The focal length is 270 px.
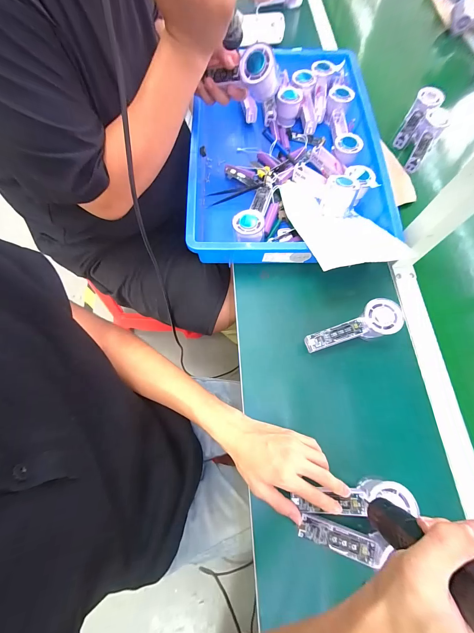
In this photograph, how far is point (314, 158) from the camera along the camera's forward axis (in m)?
0.572

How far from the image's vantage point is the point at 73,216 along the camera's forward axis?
0.511 metres

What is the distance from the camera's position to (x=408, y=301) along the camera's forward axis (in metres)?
0.501

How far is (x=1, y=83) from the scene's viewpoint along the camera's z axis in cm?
29.8

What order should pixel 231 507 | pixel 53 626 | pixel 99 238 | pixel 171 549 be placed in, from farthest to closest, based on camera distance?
pixel 99 238 > pixel 231 507 > pixel 171 549 > pixel 53 626

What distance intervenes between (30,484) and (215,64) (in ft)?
2.133

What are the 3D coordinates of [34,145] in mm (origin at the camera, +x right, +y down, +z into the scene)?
(-263, -222, 346)

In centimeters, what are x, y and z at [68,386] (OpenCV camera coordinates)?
(-16.5, 6.8, 26.1)

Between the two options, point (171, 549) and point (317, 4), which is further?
point (317, 4)

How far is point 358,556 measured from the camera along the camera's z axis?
1.068ft

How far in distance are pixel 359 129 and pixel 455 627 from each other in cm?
75.3

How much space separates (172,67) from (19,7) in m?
0.170

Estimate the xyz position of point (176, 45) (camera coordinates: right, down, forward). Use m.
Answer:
(-0.083, -0.370, 0.364)

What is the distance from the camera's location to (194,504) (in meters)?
0.487

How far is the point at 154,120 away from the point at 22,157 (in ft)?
0.633

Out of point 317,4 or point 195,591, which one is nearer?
point 195,591

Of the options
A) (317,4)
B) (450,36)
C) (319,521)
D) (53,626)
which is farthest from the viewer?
(317,4)

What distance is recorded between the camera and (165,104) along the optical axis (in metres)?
0.399

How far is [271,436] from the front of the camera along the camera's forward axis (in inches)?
14.33

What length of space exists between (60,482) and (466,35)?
148.1 centimetres

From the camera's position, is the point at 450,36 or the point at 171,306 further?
the point at 450,36

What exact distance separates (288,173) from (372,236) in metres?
0.219

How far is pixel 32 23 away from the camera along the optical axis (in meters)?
0.290
